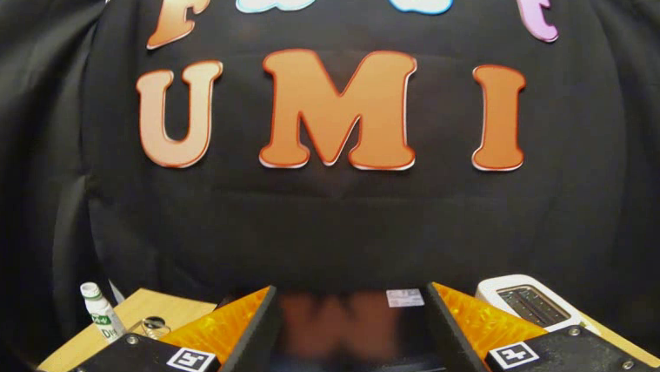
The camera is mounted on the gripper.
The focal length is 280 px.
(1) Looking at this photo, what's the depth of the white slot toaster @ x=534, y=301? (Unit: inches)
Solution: 12.8 inches
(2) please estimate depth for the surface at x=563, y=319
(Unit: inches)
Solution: 10.0 inches
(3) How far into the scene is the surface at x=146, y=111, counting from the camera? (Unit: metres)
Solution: 0.670 metres
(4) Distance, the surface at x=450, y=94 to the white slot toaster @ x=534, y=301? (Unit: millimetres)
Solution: 539 millimetres
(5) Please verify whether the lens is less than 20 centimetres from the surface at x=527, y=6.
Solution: No
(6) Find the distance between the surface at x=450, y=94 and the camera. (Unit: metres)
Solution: 0.601 metres
